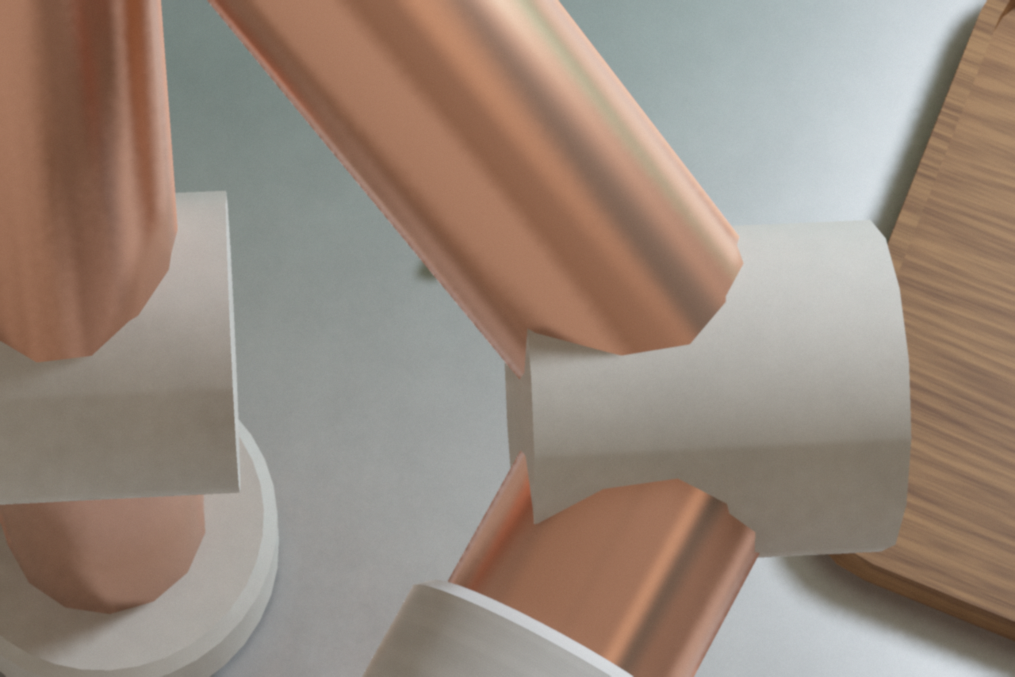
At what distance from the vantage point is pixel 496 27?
650mm

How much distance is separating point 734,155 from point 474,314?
340mm

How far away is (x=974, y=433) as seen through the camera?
97.6 cm

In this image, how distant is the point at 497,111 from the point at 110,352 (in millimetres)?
147

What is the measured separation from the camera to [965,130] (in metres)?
1.016

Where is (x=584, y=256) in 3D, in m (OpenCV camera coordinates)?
(0.017, -0.018, 0.666)

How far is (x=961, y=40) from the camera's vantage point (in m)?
1.032

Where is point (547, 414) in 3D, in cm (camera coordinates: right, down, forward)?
(0.9, 1.7, 67.3)

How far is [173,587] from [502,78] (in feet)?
1.005

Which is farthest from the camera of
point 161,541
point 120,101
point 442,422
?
point 442,422

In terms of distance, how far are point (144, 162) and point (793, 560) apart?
317mm

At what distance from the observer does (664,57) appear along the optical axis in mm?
1023

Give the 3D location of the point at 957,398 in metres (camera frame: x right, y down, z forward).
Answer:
(0.146, 0.019, 0.980)

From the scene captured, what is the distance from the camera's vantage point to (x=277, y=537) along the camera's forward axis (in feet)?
3.080

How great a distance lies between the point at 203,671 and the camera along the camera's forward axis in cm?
92.1

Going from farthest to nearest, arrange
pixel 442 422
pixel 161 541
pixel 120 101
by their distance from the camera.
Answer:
1. pixel 442 422
2. pixel 161 541
3. pixel 120 101

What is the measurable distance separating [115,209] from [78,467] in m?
0.076

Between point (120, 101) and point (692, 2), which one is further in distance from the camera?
point (692, 2)

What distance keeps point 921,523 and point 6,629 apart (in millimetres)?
290

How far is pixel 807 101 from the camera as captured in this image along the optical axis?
1020mm

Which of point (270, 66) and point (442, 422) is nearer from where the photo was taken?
point (270, 66)

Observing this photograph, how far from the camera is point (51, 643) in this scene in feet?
2.954
